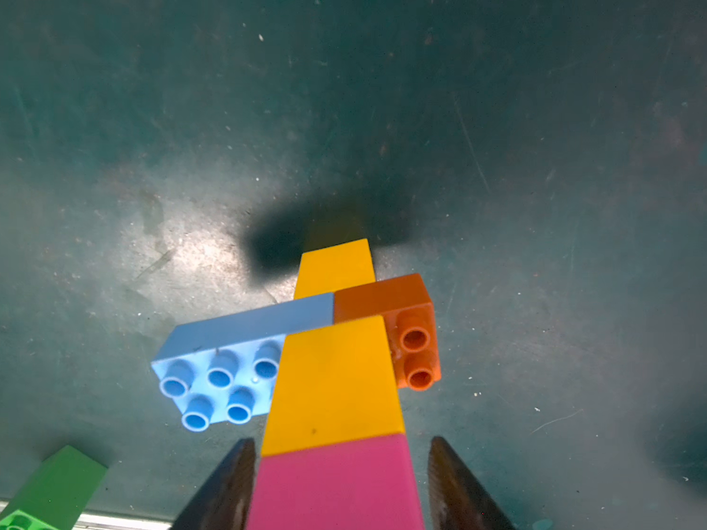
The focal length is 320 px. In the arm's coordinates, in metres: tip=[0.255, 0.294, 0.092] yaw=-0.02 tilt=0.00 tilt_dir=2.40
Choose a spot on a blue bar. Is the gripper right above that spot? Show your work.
Blue bar: at (225, 373)
Going straight down, the gripper lands at: (335, 308)
Offset right in the picture ≈ -0.038 m
Offset up in the picture ≈ 0.012 m, after correcting for the viewing angle (in raw pixels, the point is below the landing spot)
Picture right, in the arm's axes = (cos(yaw), sin(yaw)) = (cos(-0.02), sin(-0.02)) = (1.000, -0.020)
Picture up, in the arm's axes = (-sin(yaw), cos(yaw)) = (0.020, 1.000)
Move = offset right × picture right + offset up × picture up = -0.038 × (1.000, -0.020) + 0.012 × (0.020, 1.000) = (-0.038, 0.013) m
Goal = tip + move = (0.255, 0.294) + (-0.038, 0.013) = (0.217, 0.307) m
Distance to move = √((-0.038)² + 0.013²) = 0.040 m
Lined up (within 0.02 m)? 0.040 ≥ 0.02, so no
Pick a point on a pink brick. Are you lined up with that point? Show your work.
Pink brick: at (338, 500)
Going straight down, the gripper lands at: (335, 308)
Offset right in the picture ≈ 0.000 m
Offset up in the picture ≈ 0.027 m, after correcting for the viewing angle (in raw pixels, the point is below the landing spot)
Picture right, in the arm's axes = (cos(yaw), sin(yaw)) = (cos(-0.02), sin(-0.02)) = (1.000, -0.020)
Picture up, in the arm's axes = (-sin(yaw), cos(yaw)) = (0.020, 1.000)
Move = offset right × picture right + offset up × picture up = 0.000 × (1.000, -0.020) + 0.027 × (0.020, 1.000) = (0.001, 0.027) m
Goal = tip + move = (0.255, 0.294) + (0.001, 0.027) = (0.256, 0.321) m
Distance to move = √(0.001² + 0.027²) = 0.027 m
Lined up (within 0.02 m)? 0.027 ≥ 0.02, so no
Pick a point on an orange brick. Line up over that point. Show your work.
Orange brick: at (402, 318)
Going straight down, the gripper lands at: (335, 308)
Offset right in the picture ≈ 0.020 m
Offset up in the picture ≈ 0.033 m, after correcting for the viewing angle (in raw pixels, the point is below the landing spot)
Picture right, in the arm's axes = (cos(yaw), sin(yaw)) = (cos(-0.02), sin(-0.02)) = (1.000, -0.020)
Picture up, in the arm's axes = (-sin(yaw), cos(yaw)) = (0.020, 1.000)
Move = offset right × picture right + offset up × picture up = 0.020 × (1.000, -0.020) + 0.033 × (0.020, 1.000) = (0.021, 0.033) m
Goal = tip + move = (0.255, 0.294) + (0.021, 0.033) = (0.276, 0.327) m
Distance to move = √(0.021² + 0.033²) = 0.039 m
Lined up to begin with (within 0.02 m)? 0.039 ≥ 0.02, so no
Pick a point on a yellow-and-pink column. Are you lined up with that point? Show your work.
Yellow-and-pink column: at (333, 378)
Going straight down, the gripper lands at: (335, 308)
Offset right in the picture ≈ -0.001 m
Offset up in the picture ≈ 0.029 m, after correcting for the viewing angle (in raw pixels, the point is below the landing spot)
Picture right, in the arm's axes = (cos(yaw), sin(yaw)) = (cos(-0.02), sin(-0.02)) = (1.000, -0.020)
Picture up, in the arm's axes = (-sin(yaw), cos(yaw)) = (0.020, 1.000)
Move = offset right × picture right + offset up × picture up = -0.001 × (1.000, -0.020) + 0.029 × (0.020, 1.000) = (0.000, 0.029) m
Goal = tip + move = (0.255, 0.294) + (0.000, 0.029) = (0.255, 0.323) m
Distance to move = √(0.000² + 0.029²) = 0.029 m
Lined up (within 0.02 m)? 0.029 ≥ 0.02, so no
